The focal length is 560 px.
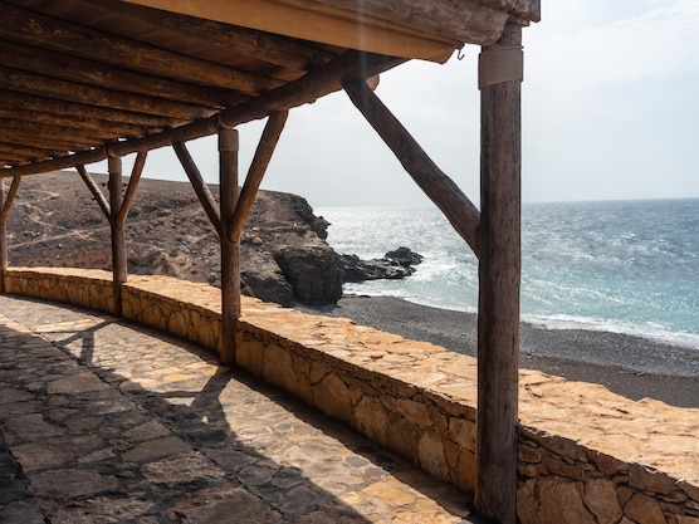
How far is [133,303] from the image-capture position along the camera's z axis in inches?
308

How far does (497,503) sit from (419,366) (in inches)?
45.6

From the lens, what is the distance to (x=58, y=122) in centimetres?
553

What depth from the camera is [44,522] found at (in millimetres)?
2695

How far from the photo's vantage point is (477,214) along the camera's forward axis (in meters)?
2.87

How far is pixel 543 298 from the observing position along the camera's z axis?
98.7 ft

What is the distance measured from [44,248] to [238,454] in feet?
59.4

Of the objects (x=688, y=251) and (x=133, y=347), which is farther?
(x=688, y=251)

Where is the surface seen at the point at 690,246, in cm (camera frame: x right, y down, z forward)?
(2892, -128, 4811)

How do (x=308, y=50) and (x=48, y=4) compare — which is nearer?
(x=48, y=4)

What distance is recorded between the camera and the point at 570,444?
2565 mm

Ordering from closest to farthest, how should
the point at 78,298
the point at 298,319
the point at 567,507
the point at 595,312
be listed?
the point at 567,507 → the point at 298,319 → the point at 78,298 → the point at 595,312

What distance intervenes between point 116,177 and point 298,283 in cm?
1546

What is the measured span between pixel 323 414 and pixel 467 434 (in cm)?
151

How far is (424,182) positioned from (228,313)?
327 cm

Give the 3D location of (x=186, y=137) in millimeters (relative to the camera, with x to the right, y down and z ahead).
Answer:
(-1765, -1348, 5966)

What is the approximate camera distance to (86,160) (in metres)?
7.94

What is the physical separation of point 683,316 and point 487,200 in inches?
1044

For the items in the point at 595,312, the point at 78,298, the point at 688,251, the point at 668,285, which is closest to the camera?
the point at 78,298

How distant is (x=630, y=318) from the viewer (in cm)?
2461

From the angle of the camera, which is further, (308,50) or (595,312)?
(595,312)

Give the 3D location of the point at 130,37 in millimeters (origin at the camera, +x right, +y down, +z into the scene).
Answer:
(-1445, -1481, 3614)

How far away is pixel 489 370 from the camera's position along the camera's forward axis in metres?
2.86
